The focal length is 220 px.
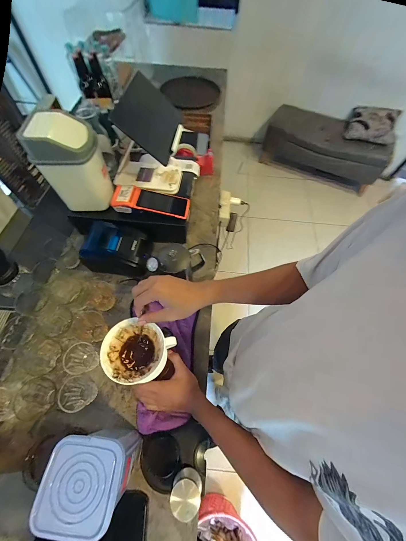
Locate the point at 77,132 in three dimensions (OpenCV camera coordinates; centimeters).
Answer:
(-30.2, -33.3, 52.1)

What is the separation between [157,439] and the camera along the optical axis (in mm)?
467

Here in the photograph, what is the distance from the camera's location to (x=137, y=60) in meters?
1.126

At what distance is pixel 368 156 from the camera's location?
204.5 cm

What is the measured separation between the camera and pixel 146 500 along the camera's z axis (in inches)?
16.93

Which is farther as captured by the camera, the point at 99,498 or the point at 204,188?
the point at 204,188

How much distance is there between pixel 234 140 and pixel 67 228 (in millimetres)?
2064

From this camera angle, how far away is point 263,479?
0.334 m

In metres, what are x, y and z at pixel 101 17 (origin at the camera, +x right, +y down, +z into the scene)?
(-0.455, -1.141, 0.970)

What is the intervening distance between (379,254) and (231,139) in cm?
245.2

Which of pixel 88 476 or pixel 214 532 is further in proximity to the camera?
pixel 214 532

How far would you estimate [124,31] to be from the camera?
1016 millimetres

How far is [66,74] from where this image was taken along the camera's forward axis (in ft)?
4.047

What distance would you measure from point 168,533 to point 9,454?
0.398 m

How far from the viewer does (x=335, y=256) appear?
0.313 meters

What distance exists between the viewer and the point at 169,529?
0.415 m

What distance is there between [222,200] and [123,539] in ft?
2.988

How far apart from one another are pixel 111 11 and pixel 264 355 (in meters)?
1.494

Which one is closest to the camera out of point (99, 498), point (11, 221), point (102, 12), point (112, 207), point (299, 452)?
point (299, 452)

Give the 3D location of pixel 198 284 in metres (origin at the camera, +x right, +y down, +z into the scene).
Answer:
(-0.009, 0.026, 0.416)

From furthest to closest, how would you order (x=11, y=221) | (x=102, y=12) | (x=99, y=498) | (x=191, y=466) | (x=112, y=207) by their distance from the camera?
(x=102, y=12) → (x=11, y=221) → (x=112, y=207) → (x=191, y=466) → (x=99, y=498)

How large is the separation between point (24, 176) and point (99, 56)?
69.2cm

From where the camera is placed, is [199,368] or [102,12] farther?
[102,12]
